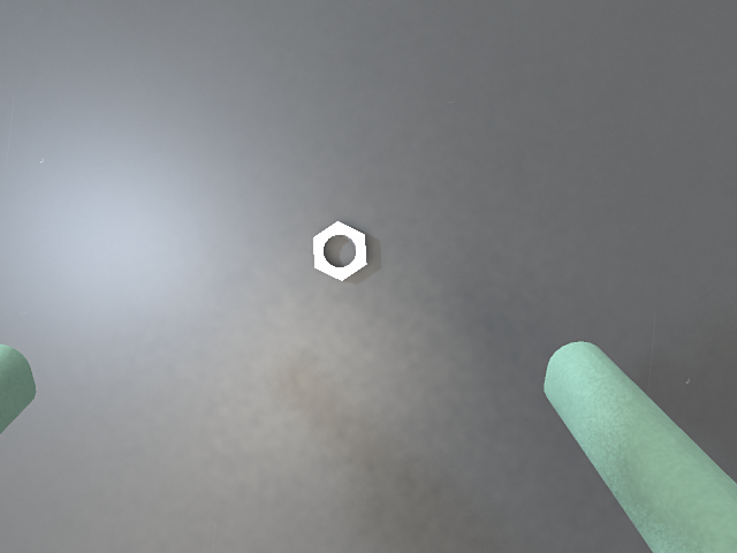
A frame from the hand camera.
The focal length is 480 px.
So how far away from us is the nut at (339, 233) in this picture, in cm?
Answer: 18.0 cm
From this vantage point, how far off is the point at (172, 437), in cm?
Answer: 18.4 cm
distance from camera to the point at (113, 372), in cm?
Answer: 18.4 cm
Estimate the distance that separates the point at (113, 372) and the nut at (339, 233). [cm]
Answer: 10.5 cm
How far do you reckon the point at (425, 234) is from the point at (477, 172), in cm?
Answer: 3.2 cm
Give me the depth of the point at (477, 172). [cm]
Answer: 19.3 cm
